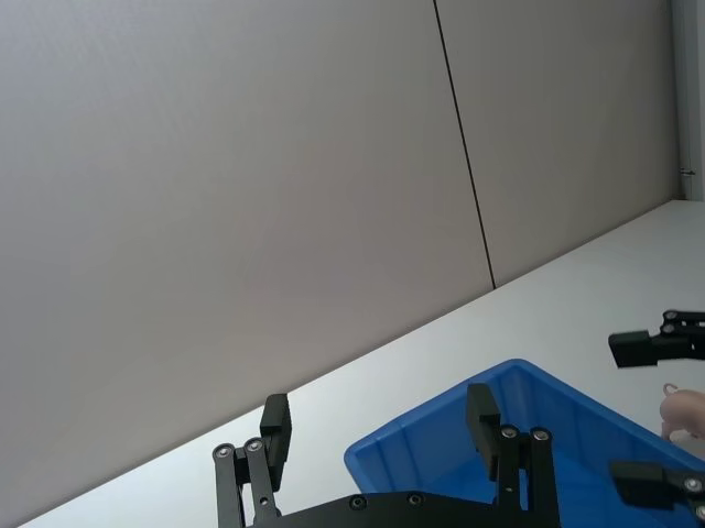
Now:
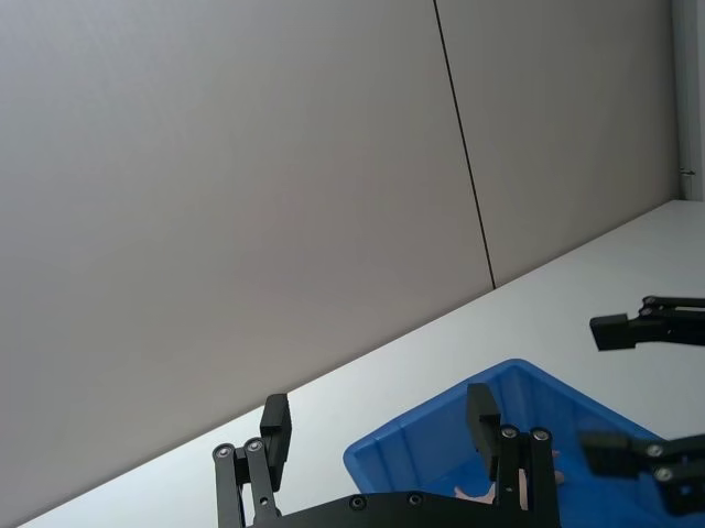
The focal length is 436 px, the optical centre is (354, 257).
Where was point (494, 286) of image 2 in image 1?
[494, 286]
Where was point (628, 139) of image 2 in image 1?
[628, 139]
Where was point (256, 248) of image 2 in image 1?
[256, 247]
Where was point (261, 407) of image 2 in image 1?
[261, 407]
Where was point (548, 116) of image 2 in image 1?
[548, 116]
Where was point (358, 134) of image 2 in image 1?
[358, 134]
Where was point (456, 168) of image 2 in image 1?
[456, 168]
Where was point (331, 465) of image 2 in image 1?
[331, 465]
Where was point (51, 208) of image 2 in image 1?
[51, 207]
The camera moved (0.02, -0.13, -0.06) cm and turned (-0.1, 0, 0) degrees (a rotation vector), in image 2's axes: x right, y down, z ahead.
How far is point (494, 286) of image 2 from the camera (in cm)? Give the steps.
In image 1: (494, 286)
Lens distortion: small
Without the rotation = (494, 286) rotated by (0.1, 0, 0) degrees = (494, 285)
Disparity in y = 285 - 286 = -1 px, too small to triangulate
Estimated depth ~ 68.3 cm
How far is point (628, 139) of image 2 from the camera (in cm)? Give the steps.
In image 1: (628, 139)
Lens distortion: small
Without the rotation = (628, 139) rotated by (0.1, 0, 0) degrees = (628, 138)
Disparity in y = 138 - 139 = -1 px, too small to triangulate
Estimated depth ~ 72.4 cm
